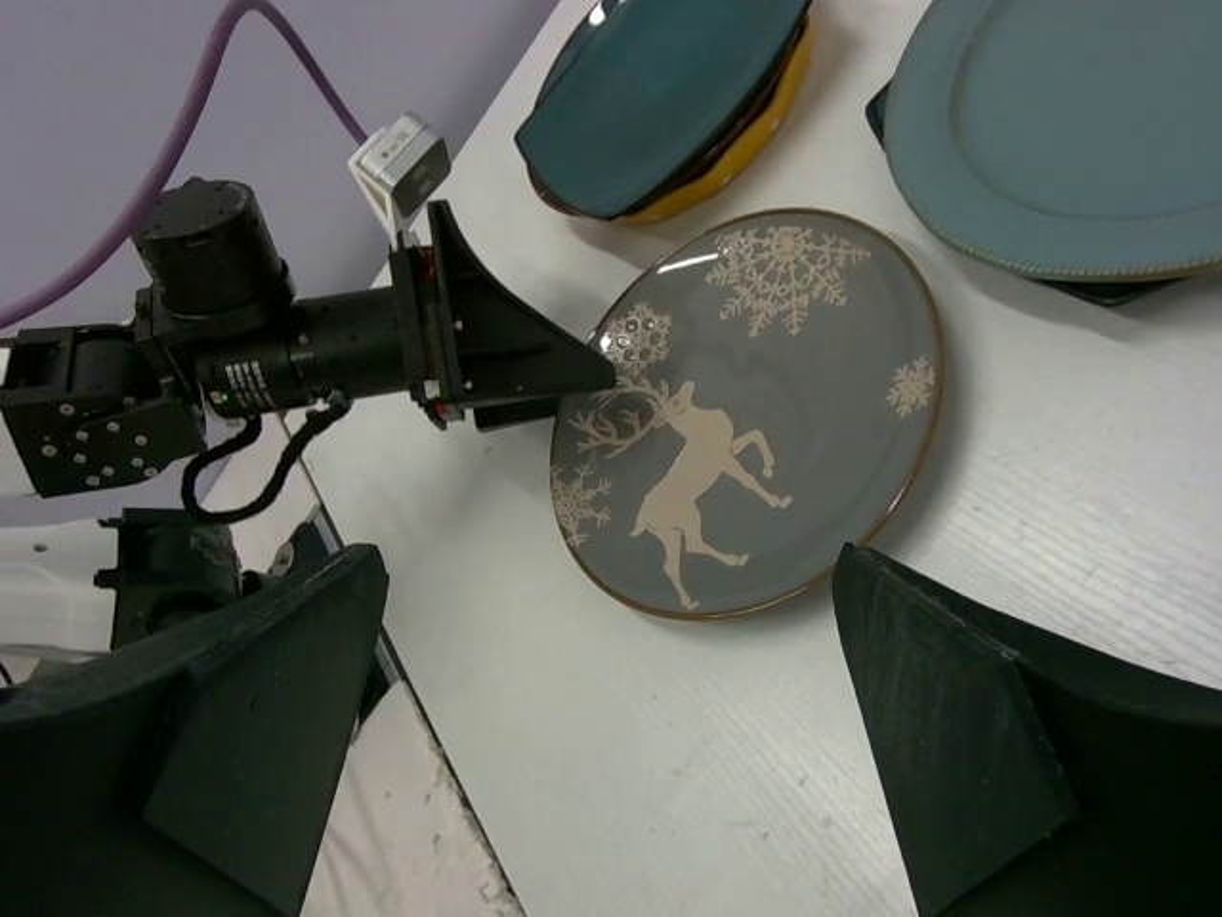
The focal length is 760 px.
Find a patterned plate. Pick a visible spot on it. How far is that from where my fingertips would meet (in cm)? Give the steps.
Where the fingertips would meet: at (604, 561), depth ≈ 14.9 cm
Patterned plate: at (760, 434), depth ≈ 35.9 cm
Forward = object depth - fingertip depth = 35.9 - 14.9 = 21.0 cm
Right of the fingertips ≈ 7.5 cm
Down from the fingertips ≈ -3.1 cm
Straight-line distance = sqrt(forward^2 + right^2 + down^2) = sqrt(21.0^2 + 7.5^2 + (-3.1)^2) = 22.5 cm
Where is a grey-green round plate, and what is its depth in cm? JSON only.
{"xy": [1054, 125], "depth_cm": 30.5}
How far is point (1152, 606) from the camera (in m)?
0.244
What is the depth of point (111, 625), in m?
0.417
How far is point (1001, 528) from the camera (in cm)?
28.1
